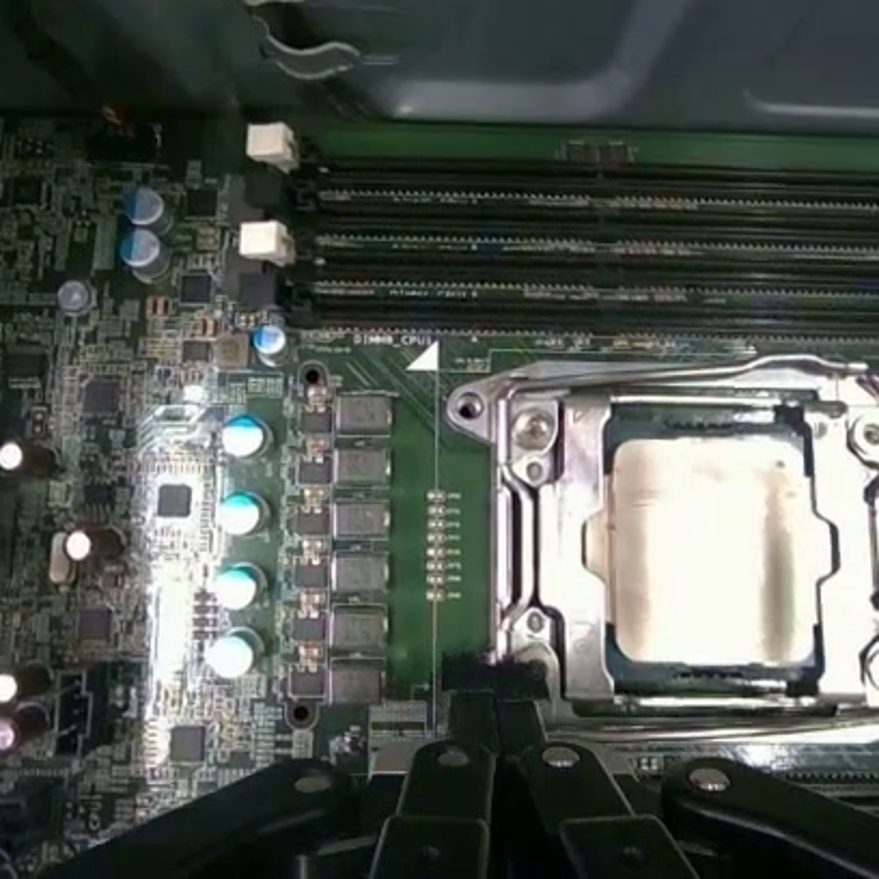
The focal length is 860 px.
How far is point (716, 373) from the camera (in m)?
0.18
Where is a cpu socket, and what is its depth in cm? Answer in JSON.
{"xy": [703, 539], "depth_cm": 16.7}
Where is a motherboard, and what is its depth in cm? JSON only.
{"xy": [218, 388], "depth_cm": 17.7}
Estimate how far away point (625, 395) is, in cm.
17.6
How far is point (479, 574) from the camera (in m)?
0.17
